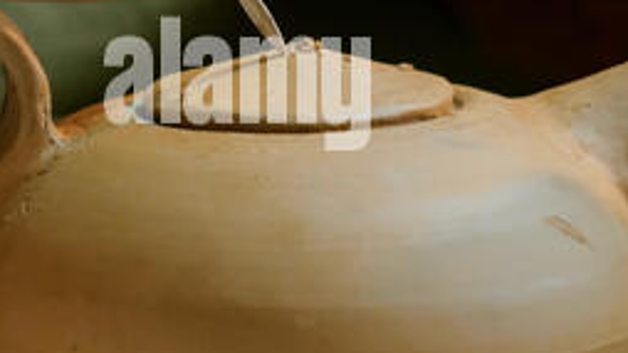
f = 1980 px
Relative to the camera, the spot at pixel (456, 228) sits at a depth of 43 centimeters.
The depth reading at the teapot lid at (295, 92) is 46 centimeters.
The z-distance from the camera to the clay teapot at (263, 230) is 43 centimeters.
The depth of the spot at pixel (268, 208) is 43 centimeters.
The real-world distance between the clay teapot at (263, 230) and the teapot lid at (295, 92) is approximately 5 centimeters.
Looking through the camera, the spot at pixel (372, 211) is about 43 centimeters away.
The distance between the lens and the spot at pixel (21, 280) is 44 centimeters.
